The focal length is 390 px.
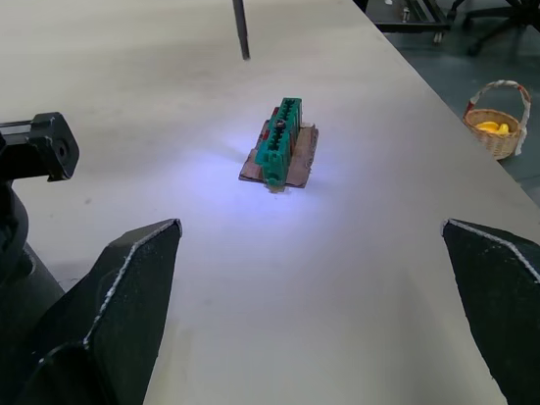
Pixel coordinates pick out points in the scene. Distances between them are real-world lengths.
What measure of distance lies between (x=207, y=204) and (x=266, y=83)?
0.315 feet

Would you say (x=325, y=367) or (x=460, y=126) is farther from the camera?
(x=460, y=126)

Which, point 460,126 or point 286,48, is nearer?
point 460,126

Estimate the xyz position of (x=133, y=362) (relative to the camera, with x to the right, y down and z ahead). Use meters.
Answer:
(-0.025, 0.029, 0.070)

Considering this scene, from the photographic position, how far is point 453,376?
0.099 m

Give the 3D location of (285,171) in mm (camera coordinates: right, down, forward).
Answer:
(6, -13, 155)

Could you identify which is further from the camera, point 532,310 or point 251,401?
point 251,401

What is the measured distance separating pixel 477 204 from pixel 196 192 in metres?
0.109

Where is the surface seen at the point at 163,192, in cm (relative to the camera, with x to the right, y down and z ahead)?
(-4.4, -0.4, 15.9)

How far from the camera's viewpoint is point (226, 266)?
13.0 centimetres

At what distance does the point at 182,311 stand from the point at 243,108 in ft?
0.383

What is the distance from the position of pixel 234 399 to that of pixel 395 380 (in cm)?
4.2

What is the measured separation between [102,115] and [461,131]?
0.587ft

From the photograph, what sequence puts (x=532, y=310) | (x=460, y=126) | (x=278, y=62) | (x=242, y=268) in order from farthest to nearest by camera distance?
(x=278, y=62), (x=460, y=126), (x=242, y=268), (x=532, y=310)

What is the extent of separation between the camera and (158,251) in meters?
0.087

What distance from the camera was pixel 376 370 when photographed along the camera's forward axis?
0.102 metres

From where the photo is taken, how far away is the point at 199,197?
156mm

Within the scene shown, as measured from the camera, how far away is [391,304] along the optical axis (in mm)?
115

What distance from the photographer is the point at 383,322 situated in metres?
0.111

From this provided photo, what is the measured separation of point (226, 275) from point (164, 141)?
0.086m

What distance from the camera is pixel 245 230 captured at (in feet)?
0.463

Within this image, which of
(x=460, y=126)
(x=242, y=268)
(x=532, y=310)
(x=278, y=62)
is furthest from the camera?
(x=278, y=62)

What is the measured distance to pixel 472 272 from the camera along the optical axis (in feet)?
0.278
